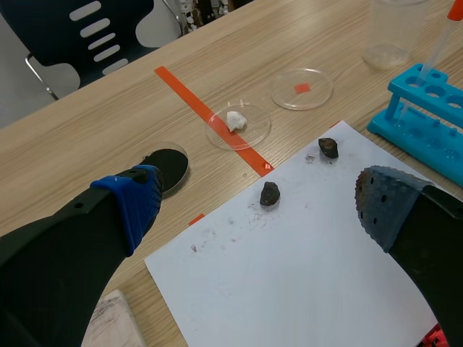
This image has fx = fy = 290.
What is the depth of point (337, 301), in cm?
25.2
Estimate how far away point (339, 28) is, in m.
0.502
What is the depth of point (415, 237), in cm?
8.6
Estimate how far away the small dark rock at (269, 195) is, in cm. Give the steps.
True size: about 2.6 cm
Edge pixels: (269, 182), (269, 205)
Size in the image = 205 - 182 = 23 px
Distance = focal length * true size / size in the image = 290 * 2.6 / 23 = 32.8 cm
